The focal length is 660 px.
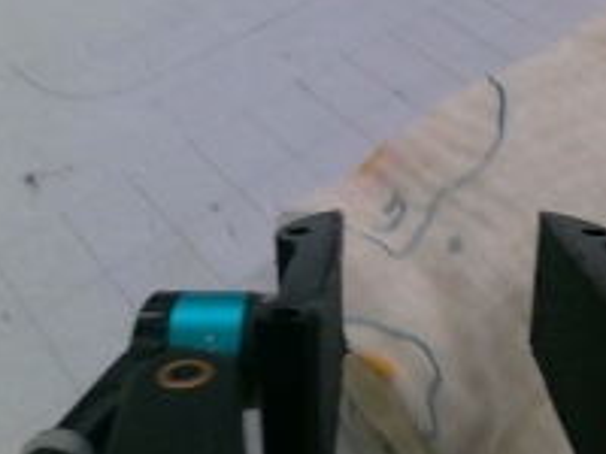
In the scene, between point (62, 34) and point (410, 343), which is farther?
point (62, 34)

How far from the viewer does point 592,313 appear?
0.252 feet

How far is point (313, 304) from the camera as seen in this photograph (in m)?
0.075

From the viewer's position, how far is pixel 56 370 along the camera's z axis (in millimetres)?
150

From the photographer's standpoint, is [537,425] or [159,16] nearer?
[537,425]

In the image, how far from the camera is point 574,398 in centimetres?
8.2

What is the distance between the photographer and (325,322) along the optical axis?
0.079m

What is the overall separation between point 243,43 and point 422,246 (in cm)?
12.4

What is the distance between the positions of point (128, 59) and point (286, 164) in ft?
0.236

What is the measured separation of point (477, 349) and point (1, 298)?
115mm

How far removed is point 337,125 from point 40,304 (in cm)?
9.2

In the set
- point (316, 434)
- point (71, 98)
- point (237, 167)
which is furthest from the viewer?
point (71, 98)

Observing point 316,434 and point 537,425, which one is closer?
point 316,434

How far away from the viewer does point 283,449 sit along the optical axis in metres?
0.076

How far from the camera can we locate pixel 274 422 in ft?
0.247

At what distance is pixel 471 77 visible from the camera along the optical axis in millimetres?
203

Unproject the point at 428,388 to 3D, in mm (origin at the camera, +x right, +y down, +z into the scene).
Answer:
(22, 28, 110)

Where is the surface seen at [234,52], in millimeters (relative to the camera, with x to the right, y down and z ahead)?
(-21, -56, 218)

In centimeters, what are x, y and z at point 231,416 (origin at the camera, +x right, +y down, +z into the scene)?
(-0.6, 1.8, 6.2)

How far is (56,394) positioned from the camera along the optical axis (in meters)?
0.146

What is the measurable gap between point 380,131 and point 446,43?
4.8cm

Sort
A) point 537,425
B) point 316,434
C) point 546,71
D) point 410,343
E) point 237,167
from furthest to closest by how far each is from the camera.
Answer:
point 237,167 → point 546,71 → point 537,425 → point 410,343 → point 316,434
